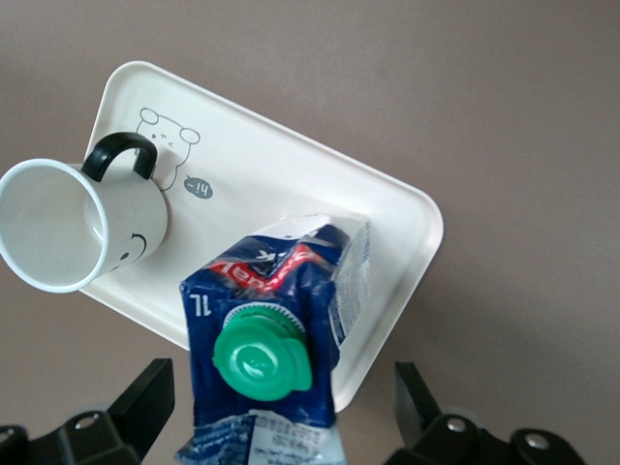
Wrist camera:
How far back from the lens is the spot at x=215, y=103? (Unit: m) Maybe 0.313 m.
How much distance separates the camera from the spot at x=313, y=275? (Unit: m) It's about 0.135 m away.
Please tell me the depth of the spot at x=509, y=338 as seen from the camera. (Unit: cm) About 30.5 cm from the camera.
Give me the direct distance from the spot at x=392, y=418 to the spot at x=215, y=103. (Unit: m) 0.316 m
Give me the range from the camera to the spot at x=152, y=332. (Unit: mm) The depth is 364 mm.
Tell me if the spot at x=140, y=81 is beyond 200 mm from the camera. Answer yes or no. yes
